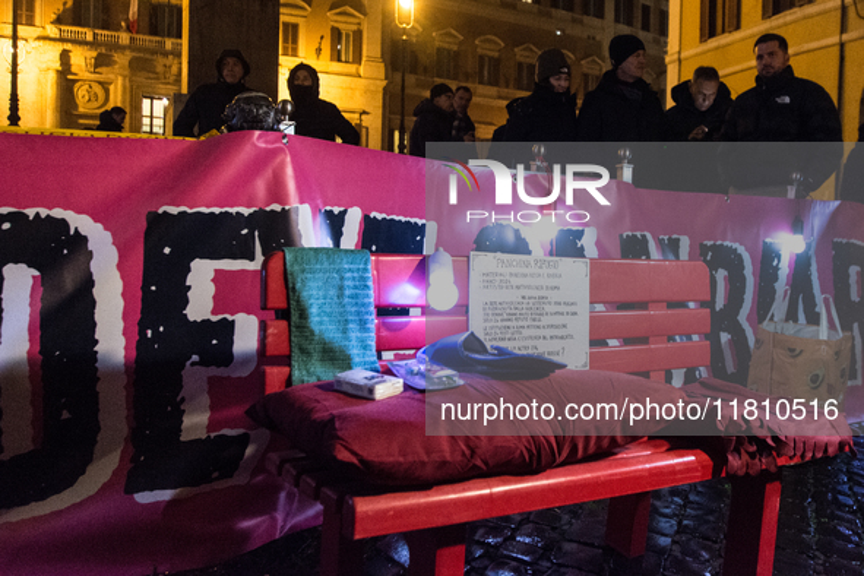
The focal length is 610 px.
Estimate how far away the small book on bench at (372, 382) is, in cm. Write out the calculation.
Edge pixels: (334, 376), (401, 392)
Real span ≈ 18.7 cm
Apparent span = sqrt((401 - 334)^2 + (392 - 376)^2) = 69 px
Depth = focal length * real span / apparent span = 610 * 18.7 / 69 = 165.3 cm
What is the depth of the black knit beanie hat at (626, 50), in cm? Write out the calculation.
Edge pixels: (610, 60), (642, 40)
Real span ≈ 30.4 cm
Apparent span = sqrt((642 - 610)^2 + (60 - 40)^2) = 38 px
Depth = focal length * real span / apparent span = 610 * 30.4 / 38 = 488.0 cm
